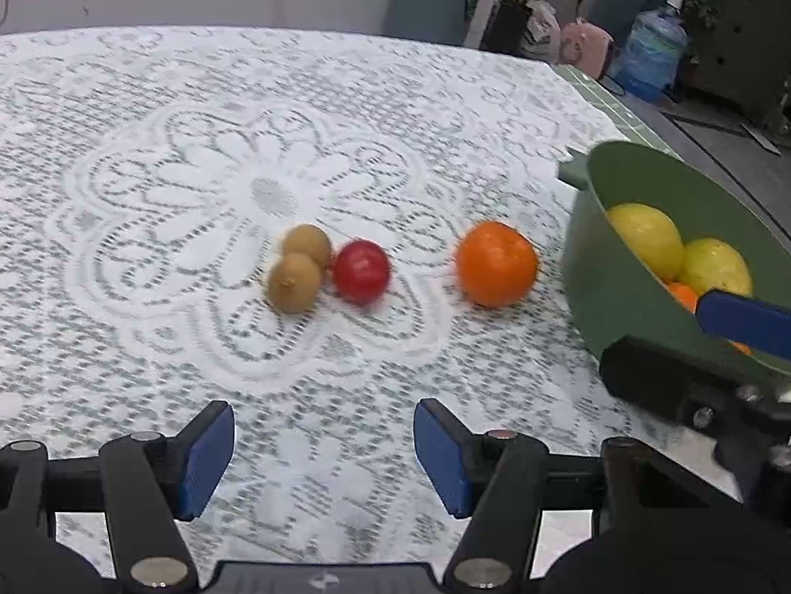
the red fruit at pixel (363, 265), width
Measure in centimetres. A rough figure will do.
Approximately 3 centimetres.

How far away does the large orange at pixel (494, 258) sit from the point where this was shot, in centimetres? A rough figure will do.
Roughly 28 centimetres from the viewpoint.

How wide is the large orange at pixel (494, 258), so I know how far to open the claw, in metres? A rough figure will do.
About 0.04 metres.

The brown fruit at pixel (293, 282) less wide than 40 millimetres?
yes

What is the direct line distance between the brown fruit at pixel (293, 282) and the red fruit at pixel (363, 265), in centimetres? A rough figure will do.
Looks like 4 centimetres.

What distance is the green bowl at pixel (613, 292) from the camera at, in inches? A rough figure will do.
Around 9 inches.

